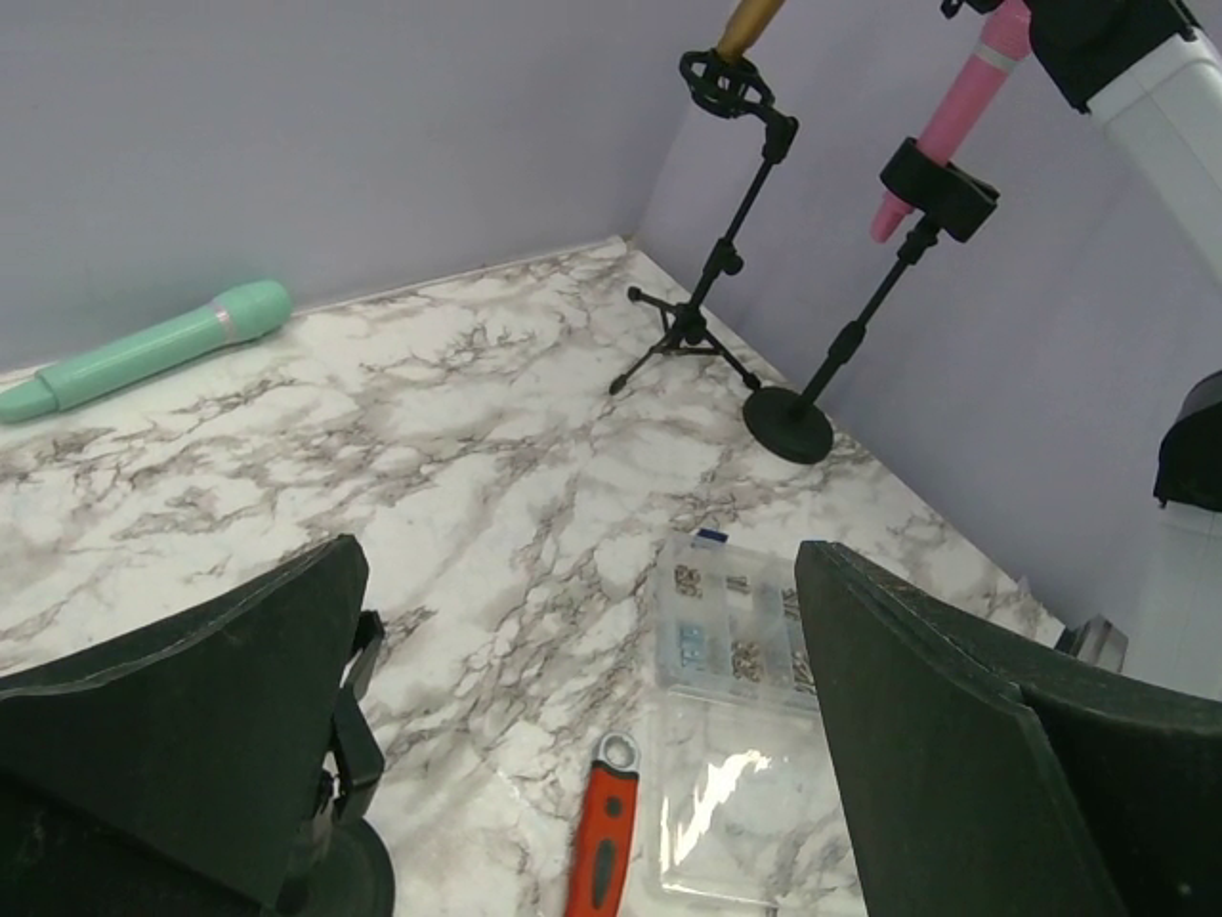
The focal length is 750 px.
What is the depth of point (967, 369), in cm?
81.5
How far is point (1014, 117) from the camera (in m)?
0.702
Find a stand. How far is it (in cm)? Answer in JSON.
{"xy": [732, 90], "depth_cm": 68.9}
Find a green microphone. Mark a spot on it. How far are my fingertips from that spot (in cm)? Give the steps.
Where the fingertips would meet: pixel (584, 561), depth ≈ 14.9 cm
Green microphone: pixel (252, 310), depth ≈ 63.6 cm
Forward = object depth - fingertip depth = 63.6 - 14.9 = 48.7 cm
Right of the fingertips ≈ -30.4 cm
Down from the fingertips ≈ -15.3 cm
Straight-line distance = √(forward² + right² + down²) = √(48.7² + (-30.4)² + (-15.3)²) = 59.4 cm
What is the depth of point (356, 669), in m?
0.280
